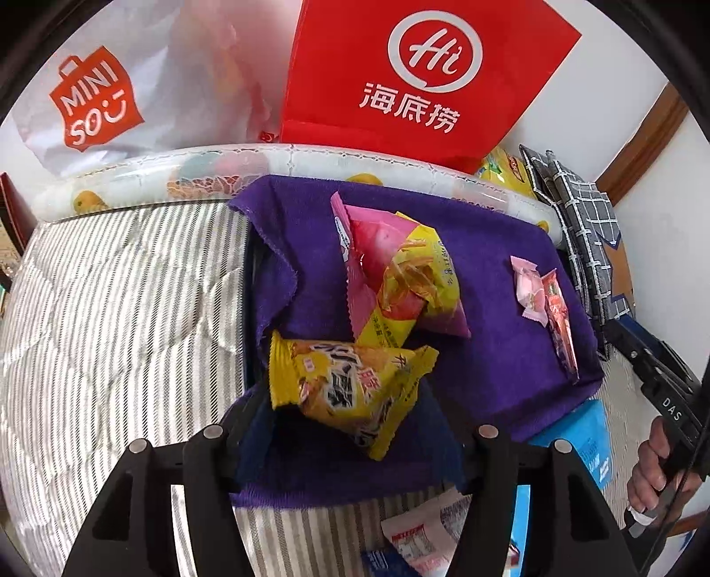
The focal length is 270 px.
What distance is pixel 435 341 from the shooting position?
7.47 inches

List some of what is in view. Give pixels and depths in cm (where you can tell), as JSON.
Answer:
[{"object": "yellow snack bag", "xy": [346, 391], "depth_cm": 10.9}, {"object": "purple cloth", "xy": [497, 275], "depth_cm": 24.1}, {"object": "rolled fruit-print mat", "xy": [178, 178], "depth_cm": 15.9}, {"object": "red paper bag", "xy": [422, 76]}, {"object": "white Miniso bag", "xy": [102, 102]}]

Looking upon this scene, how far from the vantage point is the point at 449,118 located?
0.664 ft

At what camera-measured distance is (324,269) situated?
19.3cm

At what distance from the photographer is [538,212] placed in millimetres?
270

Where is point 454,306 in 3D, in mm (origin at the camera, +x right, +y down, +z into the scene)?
(60, -1, 151)

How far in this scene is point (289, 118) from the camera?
20.0 cm

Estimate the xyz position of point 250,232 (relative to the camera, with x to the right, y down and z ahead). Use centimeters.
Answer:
(-6.2, -4.7, 15.6)

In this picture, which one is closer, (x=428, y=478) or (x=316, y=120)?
(x=428, y=478)

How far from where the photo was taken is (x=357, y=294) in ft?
0.508

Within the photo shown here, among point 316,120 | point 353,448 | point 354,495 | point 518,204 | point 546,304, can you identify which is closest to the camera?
point 354,495

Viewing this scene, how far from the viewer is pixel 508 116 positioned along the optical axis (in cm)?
19.0

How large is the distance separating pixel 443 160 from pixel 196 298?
269mm

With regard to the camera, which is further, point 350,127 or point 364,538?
point 350,127

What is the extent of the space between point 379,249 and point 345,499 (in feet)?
0.434

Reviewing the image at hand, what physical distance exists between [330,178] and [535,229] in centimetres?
24.9

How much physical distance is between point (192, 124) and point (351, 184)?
14.4cm

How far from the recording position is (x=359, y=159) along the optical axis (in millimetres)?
196
